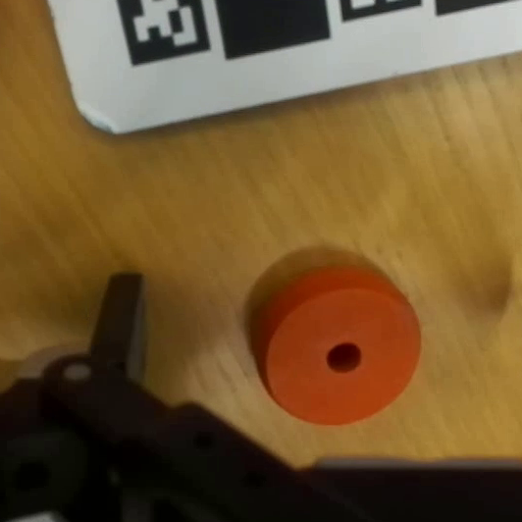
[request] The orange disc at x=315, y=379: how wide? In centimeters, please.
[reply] about 3.7 centimetres
